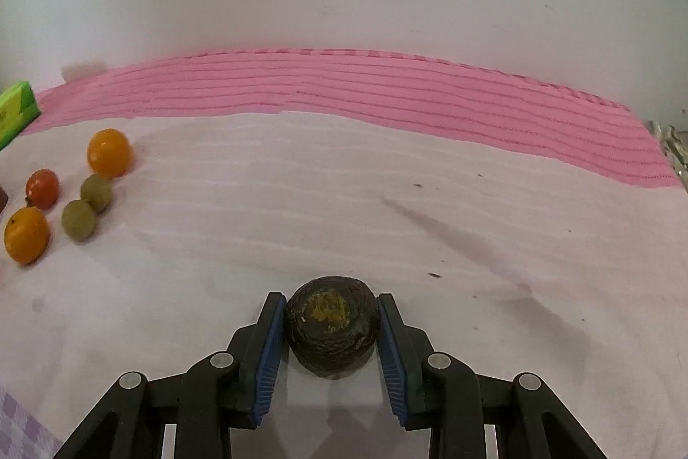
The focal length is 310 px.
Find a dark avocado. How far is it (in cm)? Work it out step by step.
Position in the image: (331, 315)
Opposite edges: (285, 335), (378, 314)
Span in pixels = sqrt((378 - 285)^2 + (335 - 314)^2) = 95 px
Physical span: about 3.5 cm
Depth = focal length * physical span / span in pixels = 310 * 3.5 / 95 = 11.4 cm
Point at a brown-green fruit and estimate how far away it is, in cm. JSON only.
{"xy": [79, 221], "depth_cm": 13.7}
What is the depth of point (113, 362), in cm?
10.5
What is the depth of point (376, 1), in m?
0.270
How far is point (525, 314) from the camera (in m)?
0.124
